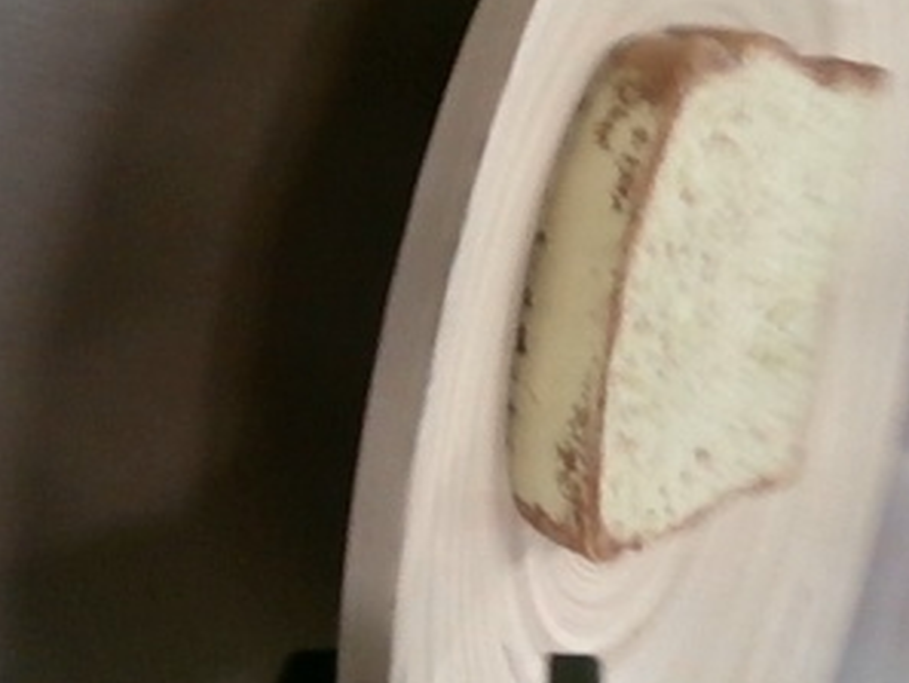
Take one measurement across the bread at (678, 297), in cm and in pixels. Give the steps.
Actual size: about 10.8 cm
Endpoints: (608, 560), (750, 33)
Apparent size = sqrt((750 - 608)^2 + (560 - 33)^2) = 546 px
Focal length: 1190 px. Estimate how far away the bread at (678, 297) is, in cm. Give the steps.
Depth = focal length * actual size / apparent size = 1190 * 10.8 / 546 = 23.5 cm
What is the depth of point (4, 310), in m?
0.139
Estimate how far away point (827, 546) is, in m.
0.425
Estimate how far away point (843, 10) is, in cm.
31.6
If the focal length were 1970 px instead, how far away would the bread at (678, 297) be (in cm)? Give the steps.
Depth = focal length * actual size / apparent size = 1970 * 10.8 / 546 = 39.0 cm
